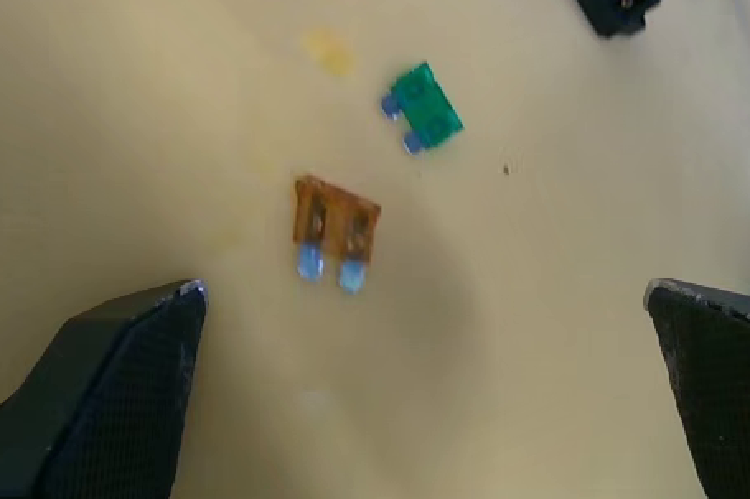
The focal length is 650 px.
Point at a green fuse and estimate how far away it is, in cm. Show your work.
Position in the image: (416, 96)
Edges: (399, 77), (439, 143)
Apparent size = √((439 - 399)² + (143 - 77)²) = 77 px
Real size ≈ 1.7 cm
Depth = focal length · real size / apparent size = 650 · 1.7 / 77 = 14.4 cm
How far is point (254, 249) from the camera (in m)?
0.109
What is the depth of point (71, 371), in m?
0.067
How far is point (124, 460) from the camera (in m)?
0.069
